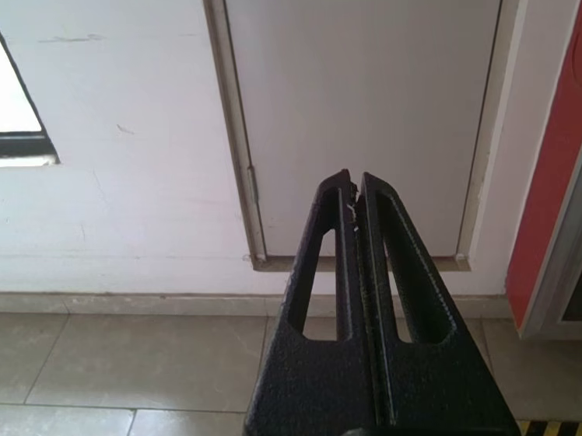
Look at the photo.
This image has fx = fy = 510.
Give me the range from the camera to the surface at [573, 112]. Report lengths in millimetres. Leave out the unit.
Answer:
867
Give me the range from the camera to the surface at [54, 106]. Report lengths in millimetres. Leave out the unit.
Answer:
1067
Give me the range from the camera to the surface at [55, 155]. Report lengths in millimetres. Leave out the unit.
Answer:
1154
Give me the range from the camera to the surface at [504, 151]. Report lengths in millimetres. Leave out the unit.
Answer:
1037
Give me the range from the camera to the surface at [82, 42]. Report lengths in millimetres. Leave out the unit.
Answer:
969
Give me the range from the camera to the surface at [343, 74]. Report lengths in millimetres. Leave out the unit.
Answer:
997
